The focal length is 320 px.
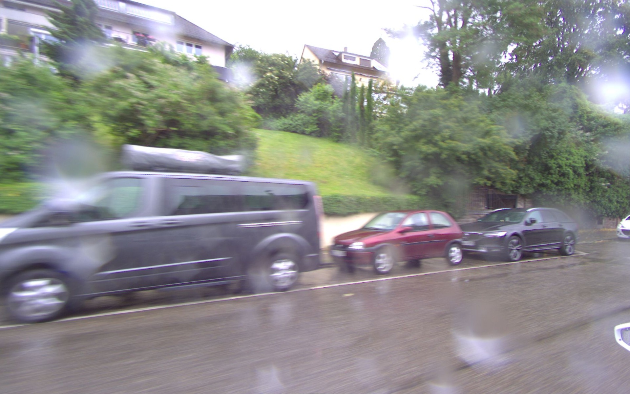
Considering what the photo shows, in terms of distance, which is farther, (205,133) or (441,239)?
(205,133)

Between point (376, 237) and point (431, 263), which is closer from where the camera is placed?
point (376, 237)

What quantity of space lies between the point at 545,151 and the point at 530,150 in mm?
1276

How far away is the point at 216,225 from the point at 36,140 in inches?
242

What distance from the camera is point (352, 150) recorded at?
732 inches

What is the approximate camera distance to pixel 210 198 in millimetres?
5236

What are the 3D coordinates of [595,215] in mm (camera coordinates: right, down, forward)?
(19559, 1113, 22712)

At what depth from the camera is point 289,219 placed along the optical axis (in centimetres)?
577

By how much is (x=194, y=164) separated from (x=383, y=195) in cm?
780

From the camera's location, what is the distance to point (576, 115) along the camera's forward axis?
21.7 metres

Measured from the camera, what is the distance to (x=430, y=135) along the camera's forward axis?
12.2m

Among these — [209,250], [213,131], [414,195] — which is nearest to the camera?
[209,250]

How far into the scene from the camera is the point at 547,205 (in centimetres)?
1886

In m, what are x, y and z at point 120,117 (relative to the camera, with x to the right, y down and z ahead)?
(-5.49, -2.18, 9.00)

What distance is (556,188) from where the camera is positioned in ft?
60.2

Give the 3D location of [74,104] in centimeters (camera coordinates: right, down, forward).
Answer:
(-711, -266, 947)

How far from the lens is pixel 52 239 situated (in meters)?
4.12

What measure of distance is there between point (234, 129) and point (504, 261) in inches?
350

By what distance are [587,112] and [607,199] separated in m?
5.72

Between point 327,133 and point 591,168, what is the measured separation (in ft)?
54.9

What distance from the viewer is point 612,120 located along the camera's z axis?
20.2 metres

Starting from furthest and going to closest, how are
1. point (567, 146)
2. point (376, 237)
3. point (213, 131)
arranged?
point (567, 146) → point (213, 131) → point (376, 237)

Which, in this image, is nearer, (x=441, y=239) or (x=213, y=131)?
(x=441, y=239)
